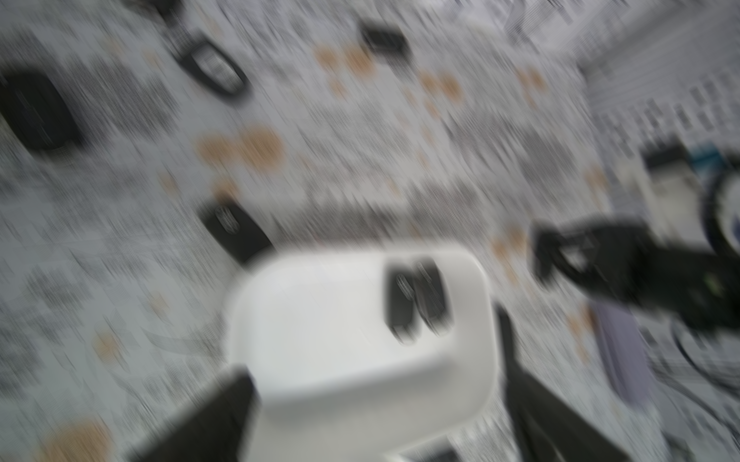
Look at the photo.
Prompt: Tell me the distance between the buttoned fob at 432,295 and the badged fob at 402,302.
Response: Looks like 4.0 cm.

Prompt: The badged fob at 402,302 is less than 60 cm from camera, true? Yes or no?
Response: Yes

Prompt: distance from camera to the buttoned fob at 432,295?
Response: Looks like 29.9 cm.

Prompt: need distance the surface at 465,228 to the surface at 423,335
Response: I get 14.9 cm.

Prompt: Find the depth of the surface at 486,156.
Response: Looks like 40.2 cm.

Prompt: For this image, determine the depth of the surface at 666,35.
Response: It's roughly 48.8 cm from the lens.

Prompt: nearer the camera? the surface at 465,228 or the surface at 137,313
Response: The surface at 137,313 is closer.

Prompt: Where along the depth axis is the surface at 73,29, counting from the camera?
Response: Maybe 23.0 cm.

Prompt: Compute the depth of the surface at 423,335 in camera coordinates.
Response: 30.5 cm, roughly.

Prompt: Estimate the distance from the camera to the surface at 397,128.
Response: 34.6 cm, roughly.

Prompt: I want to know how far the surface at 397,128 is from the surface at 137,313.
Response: I get 32.5 cm.

